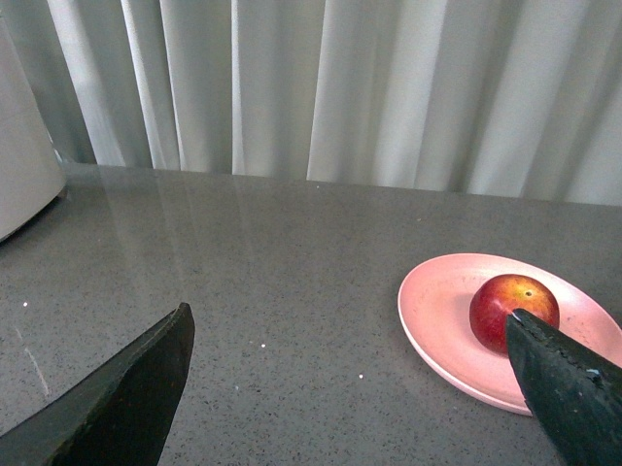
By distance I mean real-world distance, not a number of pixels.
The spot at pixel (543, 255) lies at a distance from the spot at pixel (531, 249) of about 1.8 cm.
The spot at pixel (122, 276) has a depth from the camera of 50.5 cm.
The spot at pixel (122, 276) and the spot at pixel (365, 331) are 32.1 cm apart.
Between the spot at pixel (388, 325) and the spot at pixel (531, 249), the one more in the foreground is the spot at pixel (388, 325).
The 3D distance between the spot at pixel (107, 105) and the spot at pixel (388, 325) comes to 66.3 cm.
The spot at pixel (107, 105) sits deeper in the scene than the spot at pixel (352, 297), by 26.5 cm.
